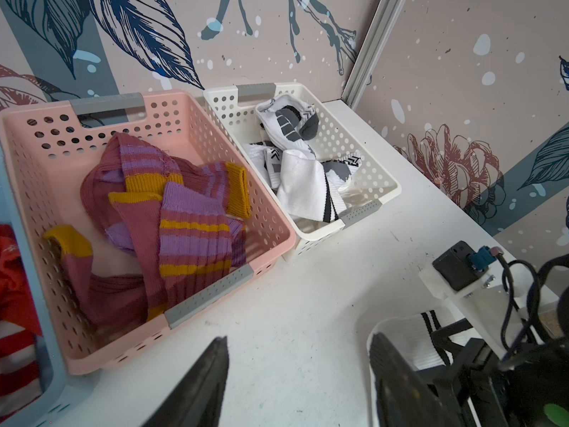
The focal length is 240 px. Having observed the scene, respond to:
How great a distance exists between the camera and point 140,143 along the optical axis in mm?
323

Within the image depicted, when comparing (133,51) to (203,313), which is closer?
(203,313)

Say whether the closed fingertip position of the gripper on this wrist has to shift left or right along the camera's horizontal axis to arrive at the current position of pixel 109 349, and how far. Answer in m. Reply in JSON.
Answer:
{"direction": "left", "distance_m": 0.128}

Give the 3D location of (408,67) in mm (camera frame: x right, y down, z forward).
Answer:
(307, -338, 569)

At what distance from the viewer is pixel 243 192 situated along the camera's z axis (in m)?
0.321

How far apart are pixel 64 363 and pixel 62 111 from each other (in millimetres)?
279

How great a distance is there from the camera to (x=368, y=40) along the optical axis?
1.974ft

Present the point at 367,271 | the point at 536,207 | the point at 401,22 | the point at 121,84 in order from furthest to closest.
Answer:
the point at 401,22
the point at 536,207
the point at 121,84
the point at 367,271

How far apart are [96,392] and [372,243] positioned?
0.375 meters

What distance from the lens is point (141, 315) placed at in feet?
0.802

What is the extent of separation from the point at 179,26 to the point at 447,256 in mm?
477

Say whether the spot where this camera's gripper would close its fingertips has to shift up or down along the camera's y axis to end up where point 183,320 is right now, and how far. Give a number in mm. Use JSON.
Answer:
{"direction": "down", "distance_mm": 35}

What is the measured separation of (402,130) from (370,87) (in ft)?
0.493

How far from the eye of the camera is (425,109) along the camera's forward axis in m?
0.572

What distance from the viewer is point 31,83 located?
329 millimetres

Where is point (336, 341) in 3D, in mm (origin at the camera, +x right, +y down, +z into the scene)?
(66, 149, 298)

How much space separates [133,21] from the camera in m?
0.347

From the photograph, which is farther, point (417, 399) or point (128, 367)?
point (128, 367)

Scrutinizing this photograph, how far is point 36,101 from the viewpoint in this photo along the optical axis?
342mm

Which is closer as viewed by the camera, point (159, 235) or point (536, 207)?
point (159, 235)

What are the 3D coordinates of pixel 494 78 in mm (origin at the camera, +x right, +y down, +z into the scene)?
(420, -251, 451)

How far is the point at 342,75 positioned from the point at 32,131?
66.7 cm

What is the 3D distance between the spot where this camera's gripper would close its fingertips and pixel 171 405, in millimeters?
46

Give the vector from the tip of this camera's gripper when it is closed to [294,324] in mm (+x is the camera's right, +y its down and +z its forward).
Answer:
(8, 79, 202)

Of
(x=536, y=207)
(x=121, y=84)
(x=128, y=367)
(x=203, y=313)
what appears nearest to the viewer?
(x=128, y=367)

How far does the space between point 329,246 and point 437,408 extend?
316 millimetres

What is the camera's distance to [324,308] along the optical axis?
317 millimetres
